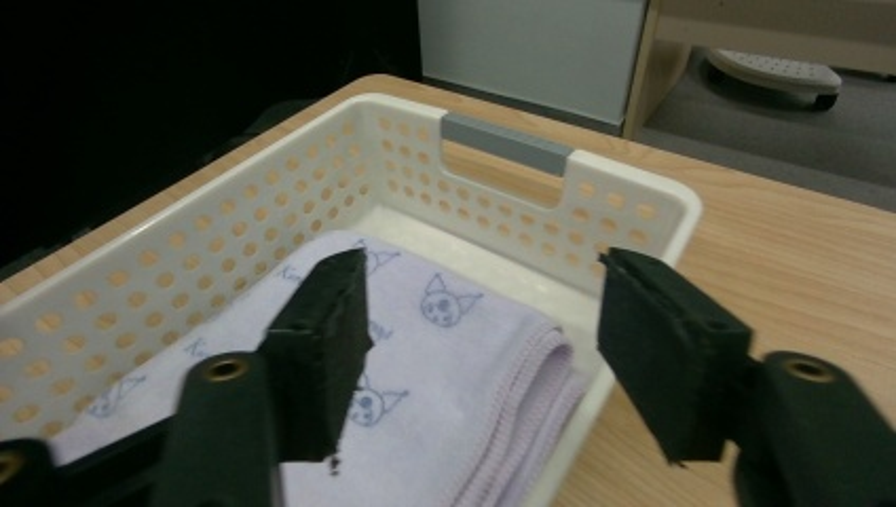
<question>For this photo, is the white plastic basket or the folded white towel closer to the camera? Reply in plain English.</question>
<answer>The folded white towel is the nearer one.</answer>
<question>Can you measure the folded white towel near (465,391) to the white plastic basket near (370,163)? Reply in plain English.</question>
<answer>About 17.4 centimetres.</answer>
